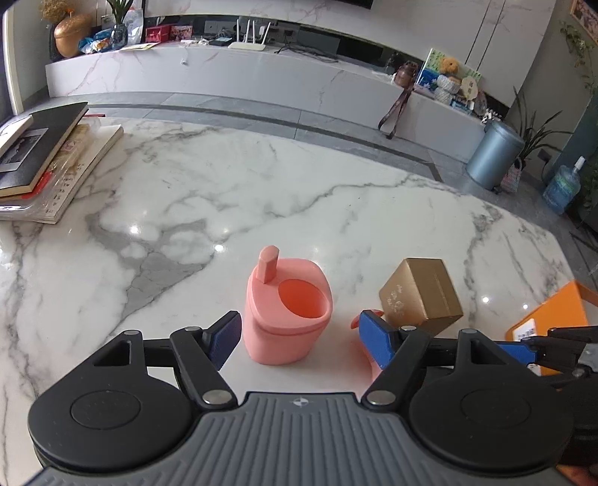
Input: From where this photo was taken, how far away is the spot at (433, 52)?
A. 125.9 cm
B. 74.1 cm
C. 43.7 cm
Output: A
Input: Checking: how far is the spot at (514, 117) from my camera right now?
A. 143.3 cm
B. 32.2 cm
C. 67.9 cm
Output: A
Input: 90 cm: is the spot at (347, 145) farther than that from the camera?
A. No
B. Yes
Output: B
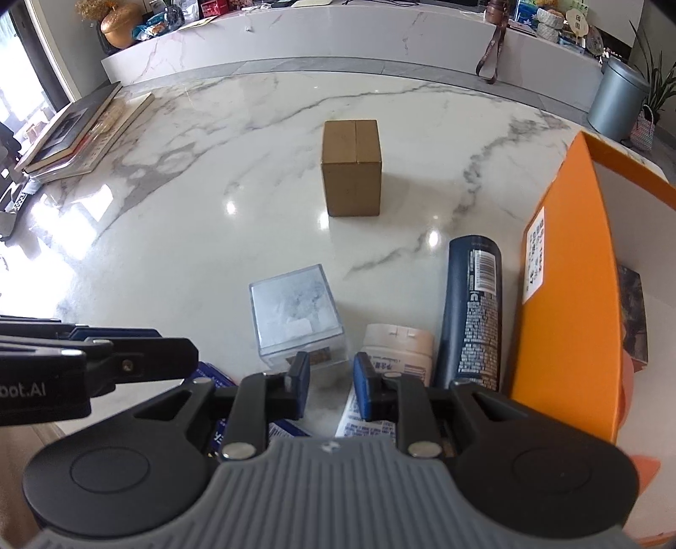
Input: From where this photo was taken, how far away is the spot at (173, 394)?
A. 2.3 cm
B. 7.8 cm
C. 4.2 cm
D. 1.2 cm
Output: B
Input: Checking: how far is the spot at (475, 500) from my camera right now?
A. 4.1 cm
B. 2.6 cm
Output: A
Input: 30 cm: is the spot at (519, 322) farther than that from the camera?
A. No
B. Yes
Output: A
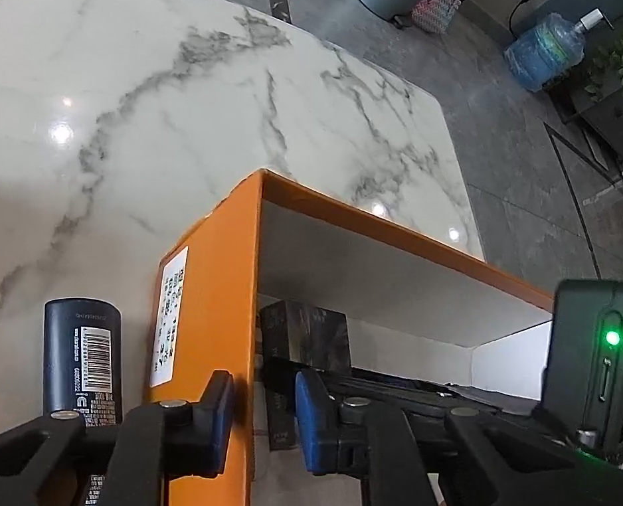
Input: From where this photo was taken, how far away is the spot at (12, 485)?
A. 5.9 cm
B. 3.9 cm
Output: A
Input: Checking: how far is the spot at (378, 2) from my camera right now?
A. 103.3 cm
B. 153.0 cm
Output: B
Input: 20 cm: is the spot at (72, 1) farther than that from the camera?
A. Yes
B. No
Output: A
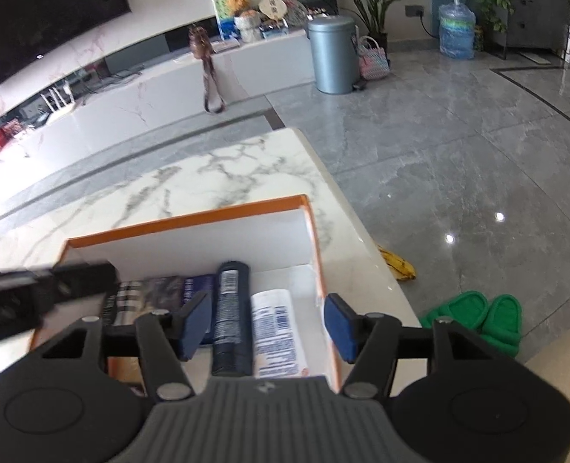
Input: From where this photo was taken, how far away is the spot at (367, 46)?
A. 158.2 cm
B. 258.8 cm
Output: A
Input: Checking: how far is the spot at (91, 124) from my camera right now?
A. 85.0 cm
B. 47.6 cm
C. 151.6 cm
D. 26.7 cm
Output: C
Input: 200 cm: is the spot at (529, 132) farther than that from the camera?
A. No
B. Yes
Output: A
